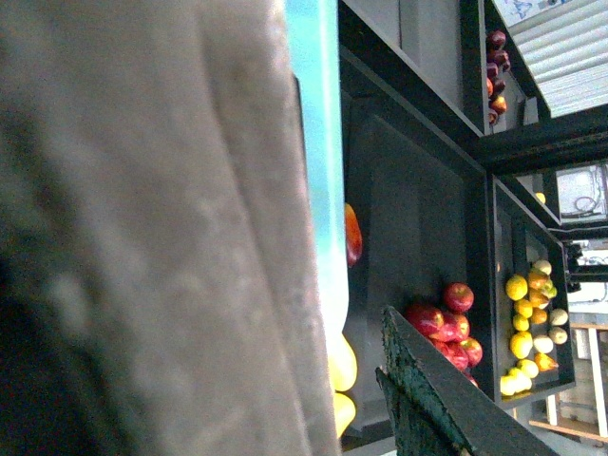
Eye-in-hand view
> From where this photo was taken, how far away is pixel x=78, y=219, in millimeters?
58 mm
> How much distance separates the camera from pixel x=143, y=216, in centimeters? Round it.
6 cm
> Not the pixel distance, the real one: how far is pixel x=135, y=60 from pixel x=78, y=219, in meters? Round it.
0.03 m
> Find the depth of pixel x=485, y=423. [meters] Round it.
0.06 m
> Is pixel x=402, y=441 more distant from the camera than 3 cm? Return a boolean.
True
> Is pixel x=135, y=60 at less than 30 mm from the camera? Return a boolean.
False
